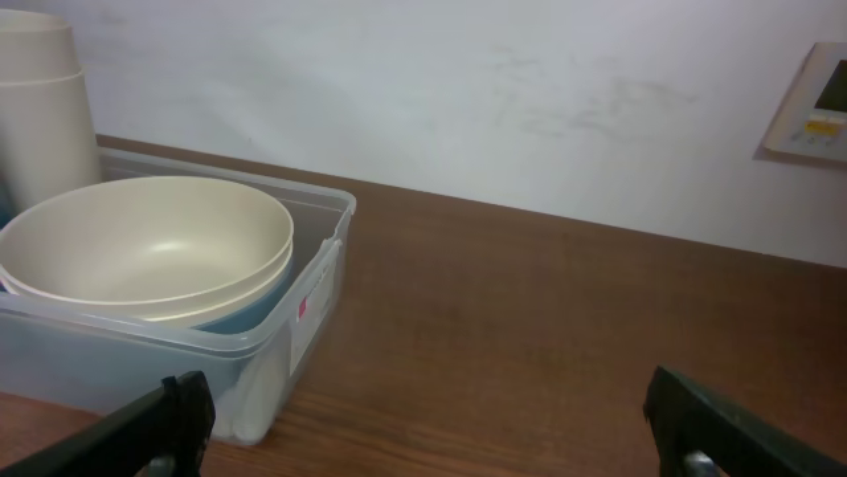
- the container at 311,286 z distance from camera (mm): 267
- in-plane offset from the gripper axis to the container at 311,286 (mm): 68 left and 68 down
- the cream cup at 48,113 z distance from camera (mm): 295
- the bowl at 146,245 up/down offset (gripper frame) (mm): 81 down
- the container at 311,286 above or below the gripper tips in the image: above
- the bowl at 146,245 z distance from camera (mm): 350
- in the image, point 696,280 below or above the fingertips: above
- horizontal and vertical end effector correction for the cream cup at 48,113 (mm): 259 left and 27 up
